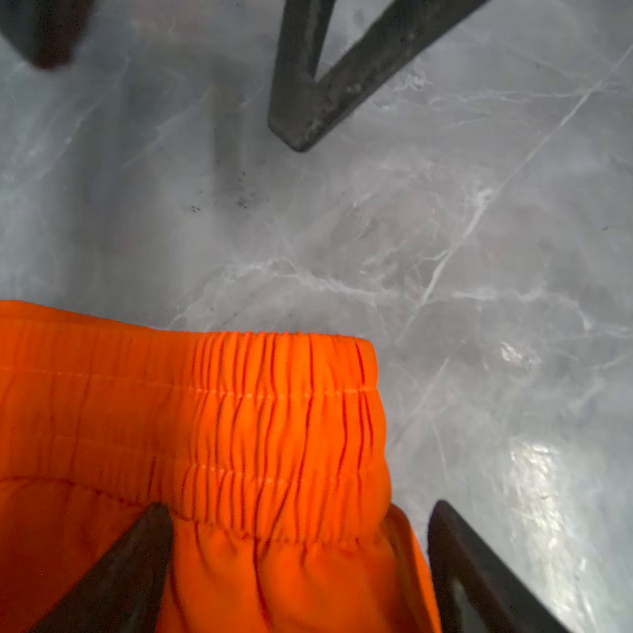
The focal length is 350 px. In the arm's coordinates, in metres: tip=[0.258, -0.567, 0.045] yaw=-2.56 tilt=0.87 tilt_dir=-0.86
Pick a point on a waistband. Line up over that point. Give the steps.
Waistband: at (281, 417)
Spot straight below the gripper: (298, 524)
Offset right in the picture ≈ -0.002 m
Offset up in the picture ≈ 0.023 m
Picture right, in the arm's axes = (cos(yaw), sin(yaw)) = (cos(-2.56), sin(-2.56)) = (-0.836, -0.549)
Picture up, in the arm's axes = (-sin(yaw), cos(yaw)) = (0.549, -0.836)
Move = offset right × picture right + offset up × picture up = -0.002 × (-0.836, -0.549) + 0.023 × (0.549, -0.836) = (0.014, -0.018) m
Target = tip + move = (0.258, -0.567) + (0.014, -0.018) = (0.272, -0.585) m
Length of the move = √(0.014² + (-0.018)²) = 0.023 m
Lined up to begin with (within 0.02 m)? 0.023 ≥ 0.02, so no
